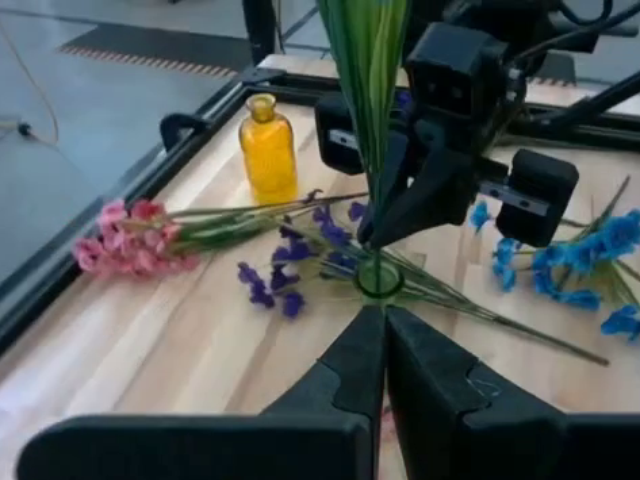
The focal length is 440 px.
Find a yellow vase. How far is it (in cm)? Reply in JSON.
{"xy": [268, 149], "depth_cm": 51.2}
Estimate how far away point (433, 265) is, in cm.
48.1
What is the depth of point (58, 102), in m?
2.55
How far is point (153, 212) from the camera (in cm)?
50.6
